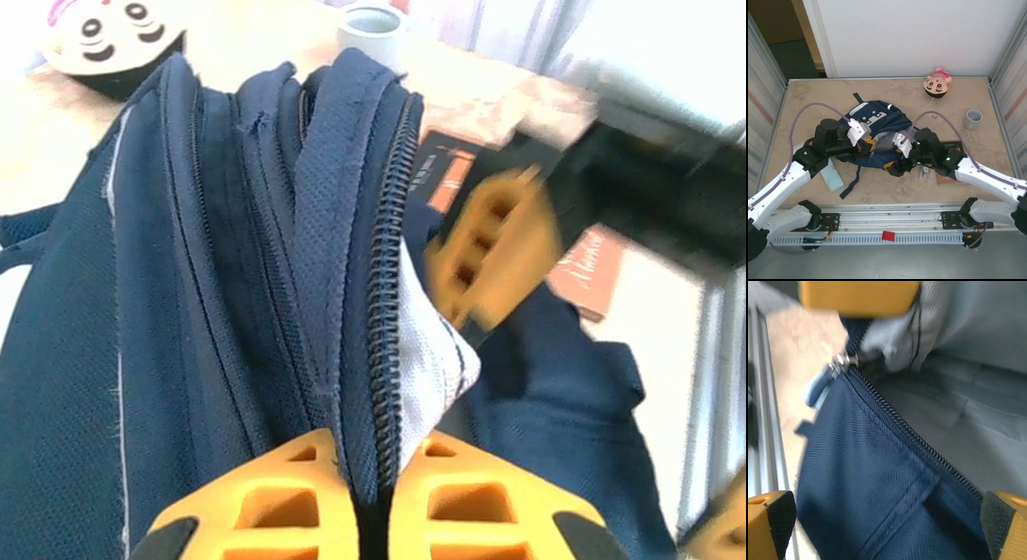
> What's the depth of the spot at pixel (479, 66) in this frame? Roughly is fine. Answer in a sentence.
From the viewpoint of this photo, the spot at pixel (479, 66) is 63 cm away.
> Distance, the spot at pixel (606, 125) to the spot at pixel (711, 83)? Roughly is fine. Answer in a sentence.
As the crow flies, the spot at pixel (606, 125) to the spot at pixel (711, 83) is 8 cm.
> I'd like to know which is nearer the camera: the spot at pixel (711, 83) or the spot at pixel (533, 202). Answer in a sentence.
From the camera's viewpoint, the closer of the spot at pixel (711, 83) and the spot at pixel (533, 202) is the spot at pixel (711, 83).
> Does the spot at pixel (643, 177) lie farther from the camera than the spot at pixel (515, 469)? True or false?
true
> From this vantage point, how far off is the spot at pixel (554, 230)? Roughly is fine. Answer in a sentence.
The camera sees the spot at pixel (554, 230) at a depth of 18 cm.
> For this image, determine the depth of the spot at pixel (606, 125). Roughly is fine. Answer in a sentence.
The camera is separated from the spot at pixel (606, 125) by 16 cm.
> Estimate the true distance between the spot at pixel (515, 469) and the spot at pixel (643, 177). Roughly is fine. Answer in a sentence.
A straight line from the spot at pixel (515, 469) to the spot at pixel (643, 177) would be 12 cm long.
> Quick check: how far is the spot at pixel (479, 66) from the spot at pixel (533, 202)? Roughly is fine. Answer in a sentence.
Going straight from the spot at pixel (479, 66) to the spot at pixel (533, 202) covers 54 cm.
